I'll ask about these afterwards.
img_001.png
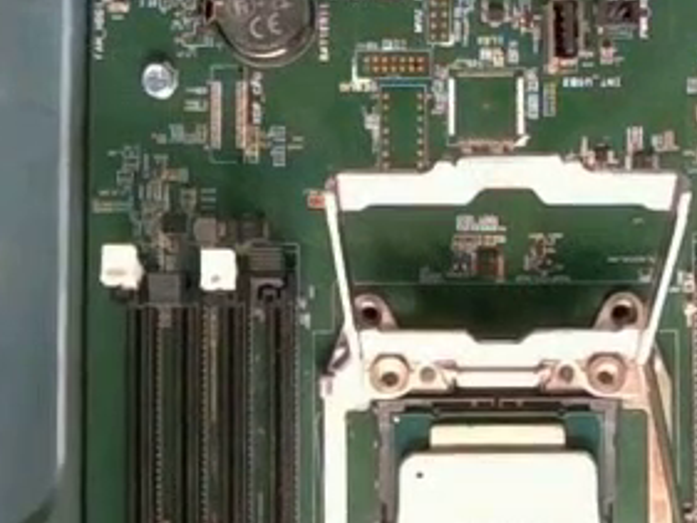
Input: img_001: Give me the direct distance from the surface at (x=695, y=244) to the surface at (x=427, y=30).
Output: About 7.5 cm.
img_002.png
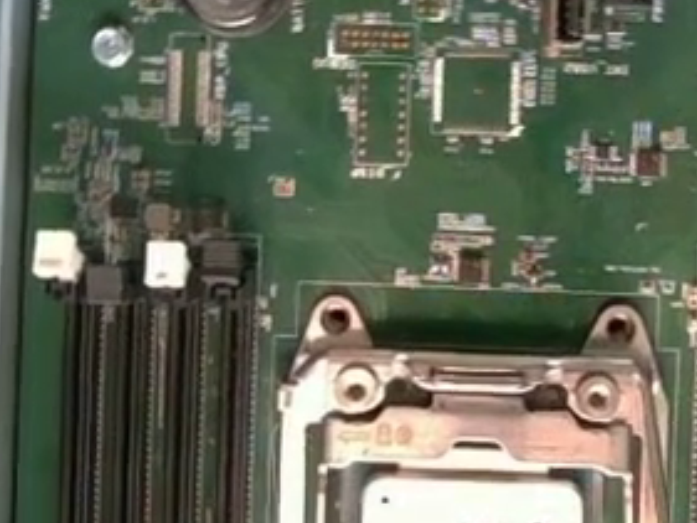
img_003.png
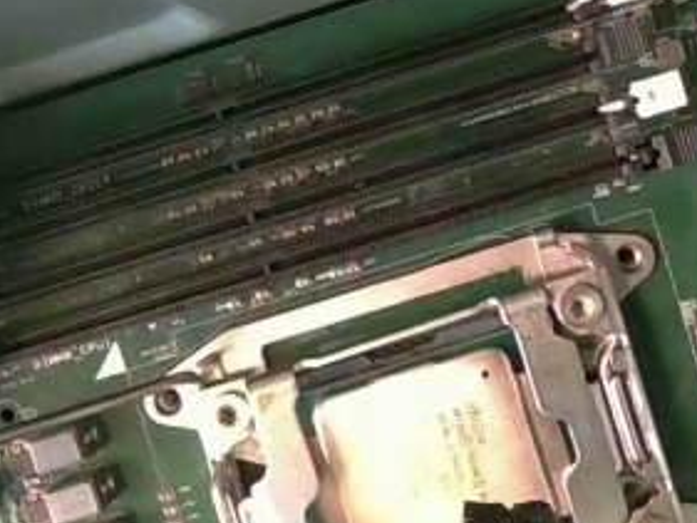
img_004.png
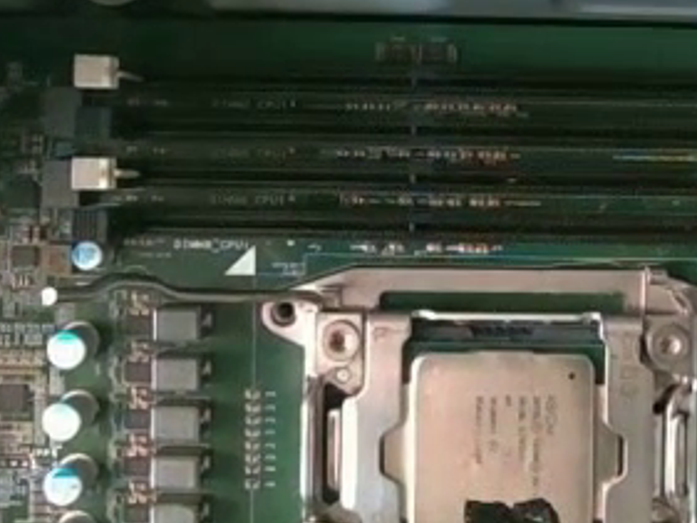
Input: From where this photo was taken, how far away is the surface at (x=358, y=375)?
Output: About 21.2 cm.
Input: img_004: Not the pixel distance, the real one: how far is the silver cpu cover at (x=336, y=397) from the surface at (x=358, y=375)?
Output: About 0.7 cm.
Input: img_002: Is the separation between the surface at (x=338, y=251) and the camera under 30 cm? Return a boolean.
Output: True
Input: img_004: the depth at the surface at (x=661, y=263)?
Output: About 20.9 cm.
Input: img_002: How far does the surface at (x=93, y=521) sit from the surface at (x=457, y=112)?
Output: About 10.8 cm.
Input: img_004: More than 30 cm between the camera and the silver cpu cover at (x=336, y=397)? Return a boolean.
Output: False
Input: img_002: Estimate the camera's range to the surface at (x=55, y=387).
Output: About 20.4 cm.
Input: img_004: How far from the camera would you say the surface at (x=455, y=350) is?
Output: About 20.7 cm.
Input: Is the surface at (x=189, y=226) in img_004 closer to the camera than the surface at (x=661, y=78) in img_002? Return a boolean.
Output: False
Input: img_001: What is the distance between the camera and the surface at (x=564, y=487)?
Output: About 20.8 cm.
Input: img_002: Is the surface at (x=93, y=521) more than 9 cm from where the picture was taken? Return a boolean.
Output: True
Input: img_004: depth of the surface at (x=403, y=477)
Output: About 21.1 cm.
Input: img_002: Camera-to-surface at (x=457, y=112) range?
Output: About 19.1 cm.
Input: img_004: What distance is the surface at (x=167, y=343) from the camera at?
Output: About 21.8 cm.
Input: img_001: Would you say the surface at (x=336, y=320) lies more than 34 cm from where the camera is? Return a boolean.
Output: False
